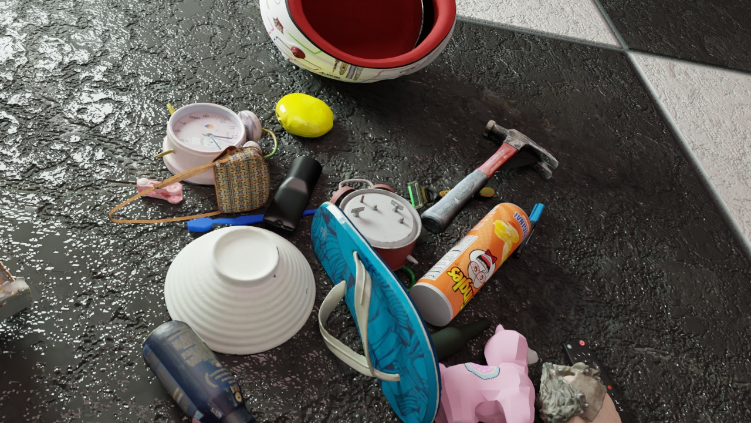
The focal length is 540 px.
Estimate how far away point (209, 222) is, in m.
0.713
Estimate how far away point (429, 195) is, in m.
0.811
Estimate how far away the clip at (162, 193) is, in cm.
69.4
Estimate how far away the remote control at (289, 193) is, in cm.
74.8
